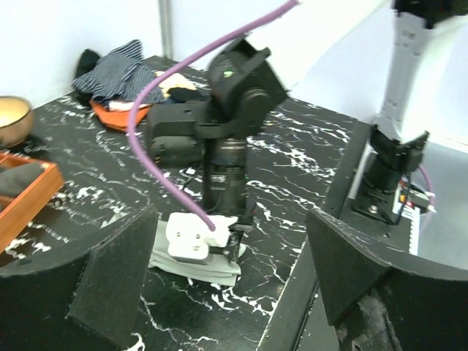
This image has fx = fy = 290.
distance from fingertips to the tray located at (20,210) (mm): 434
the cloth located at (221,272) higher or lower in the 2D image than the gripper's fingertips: lower
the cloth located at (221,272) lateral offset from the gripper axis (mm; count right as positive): -18
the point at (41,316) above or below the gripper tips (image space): below
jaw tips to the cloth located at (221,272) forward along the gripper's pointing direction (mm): 84
